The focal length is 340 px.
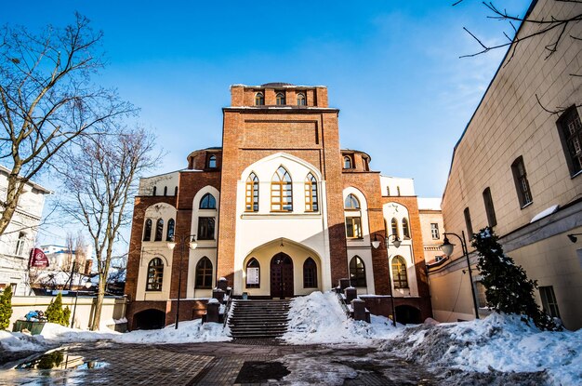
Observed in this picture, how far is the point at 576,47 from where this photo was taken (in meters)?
7.43

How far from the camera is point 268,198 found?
864 inches

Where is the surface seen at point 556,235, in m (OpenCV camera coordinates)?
(6.64, 1.07, 8.45)

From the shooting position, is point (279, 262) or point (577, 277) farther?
point (279, 262)

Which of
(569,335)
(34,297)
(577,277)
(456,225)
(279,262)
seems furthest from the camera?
(279,262)

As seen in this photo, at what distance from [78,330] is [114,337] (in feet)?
5.16

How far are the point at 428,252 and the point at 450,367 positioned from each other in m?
32.5

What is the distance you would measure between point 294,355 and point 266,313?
7.55m

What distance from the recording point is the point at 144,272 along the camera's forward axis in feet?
80.1

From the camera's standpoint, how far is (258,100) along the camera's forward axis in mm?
25172

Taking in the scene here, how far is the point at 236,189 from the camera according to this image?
71.2 feet

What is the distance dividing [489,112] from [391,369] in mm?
10041

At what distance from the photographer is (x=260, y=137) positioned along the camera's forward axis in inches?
913

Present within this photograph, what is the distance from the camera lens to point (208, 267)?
23141mm

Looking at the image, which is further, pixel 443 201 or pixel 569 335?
pixel 443 201

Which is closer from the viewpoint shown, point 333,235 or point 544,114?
point 544,114

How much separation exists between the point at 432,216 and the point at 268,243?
2571 cm

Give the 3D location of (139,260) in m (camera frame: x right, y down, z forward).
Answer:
(-11.04, 4.96, 24.67)

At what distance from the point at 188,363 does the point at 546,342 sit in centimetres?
785

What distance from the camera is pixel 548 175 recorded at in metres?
8.94

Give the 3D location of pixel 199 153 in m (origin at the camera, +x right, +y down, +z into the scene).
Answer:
(-8.14, -3.55, 30.00)

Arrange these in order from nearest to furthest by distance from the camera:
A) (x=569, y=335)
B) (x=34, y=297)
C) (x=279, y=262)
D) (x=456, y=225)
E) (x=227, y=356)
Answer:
(x=569, y=335), (x=227, y=356), (x=34, y=297), (x=456, y=225), (x=279, y=262)

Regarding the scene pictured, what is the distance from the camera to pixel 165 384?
626cm
